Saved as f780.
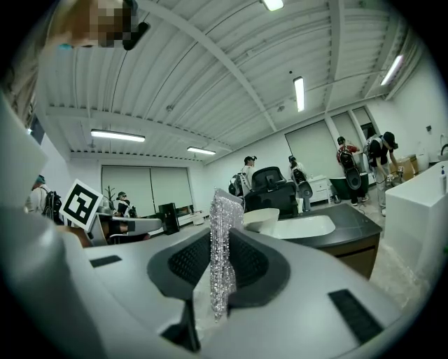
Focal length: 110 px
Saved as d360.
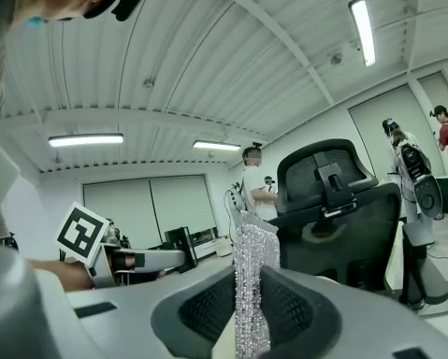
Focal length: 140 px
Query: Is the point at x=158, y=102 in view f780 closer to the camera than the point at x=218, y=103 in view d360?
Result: Yes
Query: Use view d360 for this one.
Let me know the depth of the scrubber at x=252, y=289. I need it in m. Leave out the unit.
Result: 0.08
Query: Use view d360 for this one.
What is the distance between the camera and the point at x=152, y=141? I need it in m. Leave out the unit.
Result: 2.97
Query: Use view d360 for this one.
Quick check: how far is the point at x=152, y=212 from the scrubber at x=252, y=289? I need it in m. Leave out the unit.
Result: 4.12
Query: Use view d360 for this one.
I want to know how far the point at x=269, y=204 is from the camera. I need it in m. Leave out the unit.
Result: 1.23
